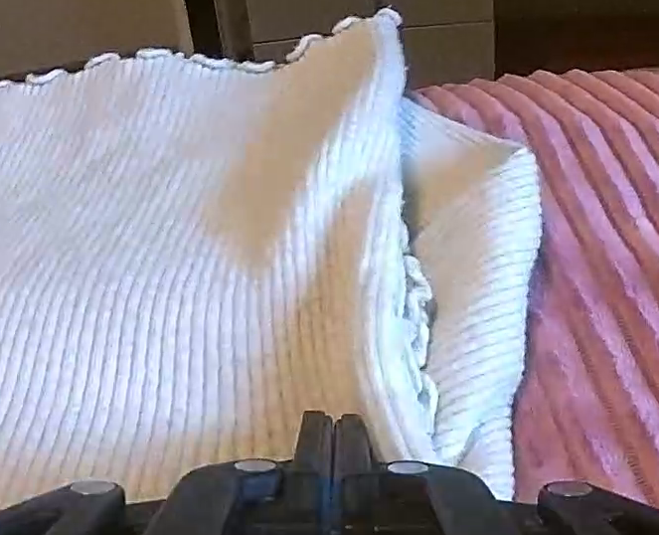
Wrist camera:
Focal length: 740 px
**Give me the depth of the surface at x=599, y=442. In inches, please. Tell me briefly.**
Looks like 5.9 inches.

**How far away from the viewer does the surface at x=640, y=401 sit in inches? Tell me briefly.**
Roughly 6.2 inches.

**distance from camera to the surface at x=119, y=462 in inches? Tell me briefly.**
Close to 5.6 inches.

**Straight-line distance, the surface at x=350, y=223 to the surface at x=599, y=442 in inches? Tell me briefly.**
Straight line: 3.1 inches.

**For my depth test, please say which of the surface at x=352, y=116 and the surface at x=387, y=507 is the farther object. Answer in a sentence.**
The surface at x=352, y=116 is the farther one.

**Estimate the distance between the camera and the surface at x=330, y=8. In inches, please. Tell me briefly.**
About 44.1 inches.

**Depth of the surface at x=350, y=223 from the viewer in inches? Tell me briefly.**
Somewhere near 7.2 inches.

